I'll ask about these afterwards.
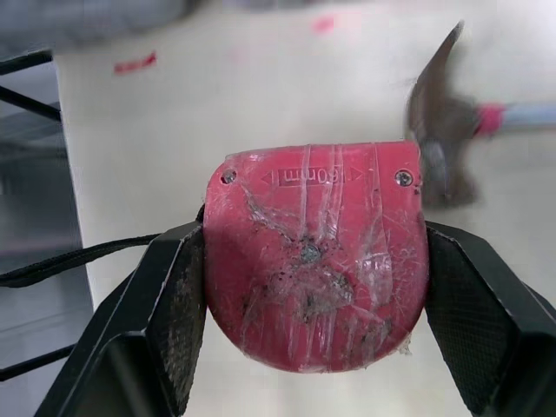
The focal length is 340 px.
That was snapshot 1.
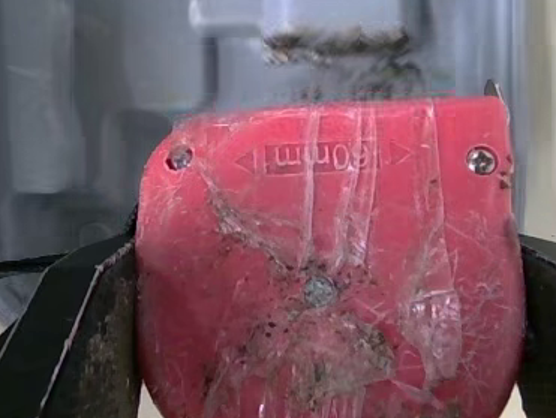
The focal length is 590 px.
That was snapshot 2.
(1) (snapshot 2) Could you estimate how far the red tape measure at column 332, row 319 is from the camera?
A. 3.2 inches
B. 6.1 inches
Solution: A. 3.2 inches
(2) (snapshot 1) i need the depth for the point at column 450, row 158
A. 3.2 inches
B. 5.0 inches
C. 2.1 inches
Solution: B. 5.0 inches
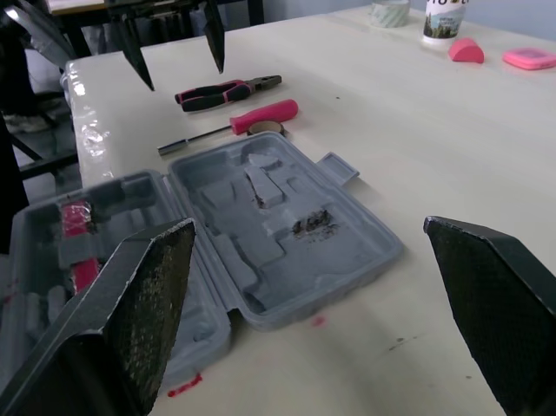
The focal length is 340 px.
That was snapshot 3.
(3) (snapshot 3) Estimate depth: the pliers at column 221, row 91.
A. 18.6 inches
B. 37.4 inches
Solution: A. 18.6 inches
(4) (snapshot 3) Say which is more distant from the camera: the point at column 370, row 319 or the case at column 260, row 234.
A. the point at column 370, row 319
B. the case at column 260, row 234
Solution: B. the case at column 260, row 234
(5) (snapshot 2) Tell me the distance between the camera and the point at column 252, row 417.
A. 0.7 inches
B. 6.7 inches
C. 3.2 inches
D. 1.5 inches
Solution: C. 3.2 inches
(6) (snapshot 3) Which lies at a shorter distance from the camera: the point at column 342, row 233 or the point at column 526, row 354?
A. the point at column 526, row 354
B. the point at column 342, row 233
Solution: A. the point at column 526, row 354
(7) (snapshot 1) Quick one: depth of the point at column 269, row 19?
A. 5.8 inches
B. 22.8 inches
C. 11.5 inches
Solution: A. 5.8 inches
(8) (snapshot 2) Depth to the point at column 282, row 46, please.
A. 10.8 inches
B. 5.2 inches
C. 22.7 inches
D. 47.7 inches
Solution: B. 5.2 inches
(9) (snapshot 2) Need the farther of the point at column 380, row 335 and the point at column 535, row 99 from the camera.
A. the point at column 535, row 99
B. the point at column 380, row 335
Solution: A. the point at column 535, row 99
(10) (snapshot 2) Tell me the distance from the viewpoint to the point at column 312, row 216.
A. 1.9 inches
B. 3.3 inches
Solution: B. 3.3 inches
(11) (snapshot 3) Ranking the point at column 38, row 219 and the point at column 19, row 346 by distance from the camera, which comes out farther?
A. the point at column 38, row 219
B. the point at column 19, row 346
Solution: A. the point at column 38, row 219
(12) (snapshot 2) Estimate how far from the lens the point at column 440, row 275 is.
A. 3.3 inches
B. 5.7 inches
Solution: A. 3.3 inches
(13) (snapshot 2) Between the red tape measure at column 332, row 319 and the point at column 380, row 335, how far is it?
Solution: 0.3 inches
